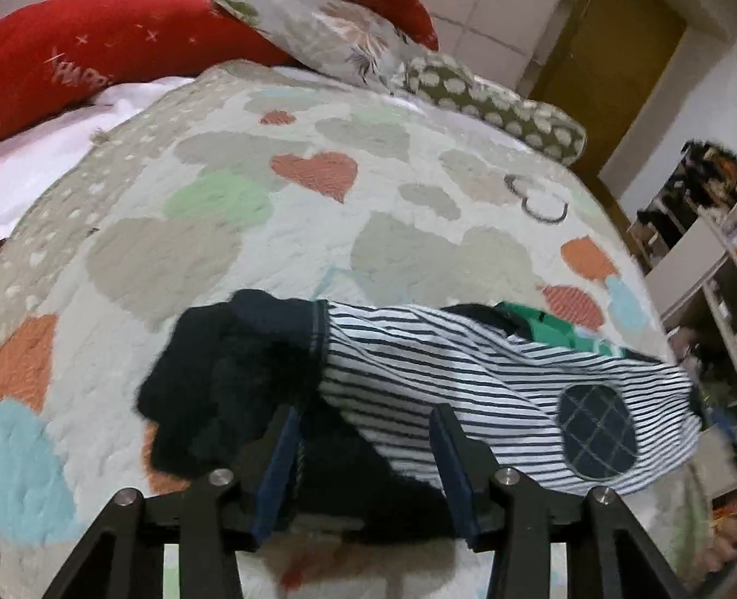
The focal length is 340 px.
Between the point at column 154, row 222 and the point at column 297, row 107, the nearer to the camera turns out to be the point at column 154, row 222.
From the lens, the point at column 240, row 369 is about 147 mm away.
From the camera, the point at column 464, row 201 is more distant than the point at column 329, row 465 by 227 mm.
Comparing the point at column 435, row 183 with the point at column 403, row 278, the nearer to the camera is the point at column 403, row 278.
The distance from the point at column 464, row 201 to the point at column 329, row 465 is 321 mm.
